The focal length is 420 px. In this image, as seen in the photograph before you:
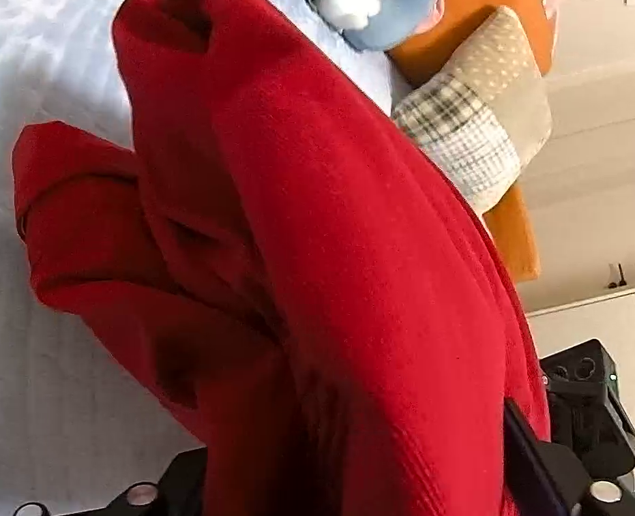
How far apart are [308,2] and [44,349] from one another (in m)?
0.614

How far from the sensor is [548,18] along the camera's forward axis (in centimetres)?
85.7

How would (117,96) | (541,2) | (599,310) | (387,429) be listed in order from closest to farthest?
(387,429) → (117,96) → (541,2) → (599,310)

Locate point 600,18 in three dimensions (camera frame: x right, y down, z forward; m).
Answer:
(0.896, -0.839, 0.992)

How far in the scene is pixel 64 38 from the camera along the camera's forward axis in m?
0.197

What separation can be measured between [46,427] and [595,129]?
257.3 cm

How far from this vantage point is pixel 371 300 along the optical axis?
6.7 centimetres

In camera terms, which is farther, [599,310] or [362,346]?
[599,310]

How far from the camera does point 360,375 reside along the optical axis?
0.209 ft

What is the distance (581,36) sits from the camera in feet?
3.581

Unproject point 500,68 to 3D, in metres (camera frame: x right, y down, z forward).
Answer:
(0.355, -0.394, 0.728)

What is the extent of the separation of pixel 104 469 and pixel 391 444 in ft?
0.565

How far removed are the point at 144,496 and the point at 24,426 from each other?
0.394ft

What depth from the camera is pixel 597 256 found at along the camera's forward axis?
2.030 m

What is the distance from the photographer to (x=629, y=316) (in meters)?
1.586

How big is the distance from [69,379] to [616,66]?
5.932 feet

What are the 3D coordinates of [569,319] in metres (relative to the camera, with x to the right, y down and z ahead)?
(1.221, 0.279, 1.767)

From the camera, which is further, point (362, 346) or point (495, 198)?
point (495, 198)

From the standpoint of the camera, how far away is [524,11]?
757 mm

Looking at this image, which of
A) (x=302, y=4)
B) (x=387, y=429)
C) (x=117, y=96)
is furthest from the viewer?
(x=302, y=4)

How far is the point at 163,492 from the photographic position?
0.248 ft

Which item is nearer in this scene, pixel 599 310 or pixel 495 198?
pixel 495 198

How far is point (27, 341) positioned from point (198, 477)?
0.131m
